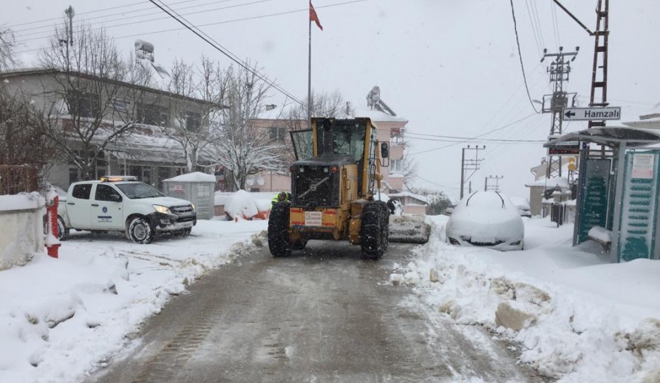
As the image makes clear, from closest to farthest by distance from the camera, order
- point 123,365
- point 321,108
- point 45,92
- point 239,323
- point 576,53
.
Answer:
1. point 123,365
2. point 239,323
3. point 45,92
4. point 576,53
5. point 321,108

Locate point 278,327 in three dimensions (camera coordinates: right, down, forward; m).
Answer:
(-0.61, 1.62, 5.55)

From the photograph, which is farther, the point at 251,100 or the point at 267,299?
the point at 251,100

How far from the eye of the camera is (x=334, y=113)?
3444 centimetres

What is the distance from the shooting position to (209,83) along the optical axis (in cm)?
2528

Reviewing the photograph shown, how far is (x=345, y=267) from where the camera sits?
947 cm

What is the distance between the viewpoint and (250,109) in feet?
88.2

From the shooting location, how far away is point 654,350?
12.5ft

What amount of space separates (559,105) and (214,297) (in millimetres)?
34421

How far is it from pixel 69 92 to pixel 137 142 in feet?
13.6

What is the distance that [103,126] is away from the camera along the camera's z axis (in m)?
22.0

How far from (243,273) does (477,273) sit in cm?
414

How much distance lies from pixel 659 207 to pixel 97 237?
1357cm

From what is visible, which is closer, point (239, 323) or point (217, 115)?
point (239, 323)

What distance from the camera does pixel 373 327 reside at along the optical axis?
5629 mm

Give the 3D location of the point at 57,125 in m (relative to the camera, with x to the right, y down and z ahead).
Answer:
(-11.46, -2.78, 19.69)

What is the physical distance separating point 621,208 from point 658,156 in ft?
3.34

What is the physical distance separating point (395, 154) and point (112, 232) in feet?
116

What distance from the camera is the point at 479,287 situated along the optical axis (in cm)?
677

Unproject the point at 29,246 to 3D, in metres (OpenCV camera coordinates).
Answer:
(-4.15, 0.76, 6.46)

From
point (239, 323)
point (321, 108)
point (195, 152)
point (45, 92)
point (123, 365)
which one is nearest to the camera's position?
point (123, 365)

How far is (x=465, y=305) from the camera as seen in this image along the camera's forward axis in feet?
20.2
